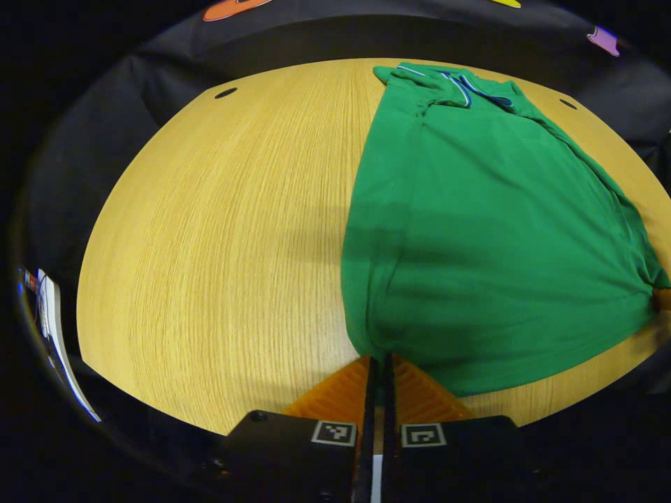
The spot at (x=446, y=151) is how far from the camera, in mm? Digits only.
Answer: 185
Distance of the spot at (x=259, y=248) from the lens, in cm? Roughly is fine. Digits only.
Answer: 17
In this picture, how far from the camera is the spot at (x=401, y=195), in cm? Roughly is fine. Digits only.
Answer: 17
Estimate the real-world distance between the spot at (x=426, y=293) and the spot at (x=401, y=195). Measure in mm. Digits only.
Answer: 92
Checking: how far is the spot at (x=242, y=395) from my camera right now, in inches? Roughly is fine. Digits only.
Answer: 5
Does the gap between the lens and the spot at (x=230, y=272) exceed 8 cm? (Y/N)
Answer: Y.
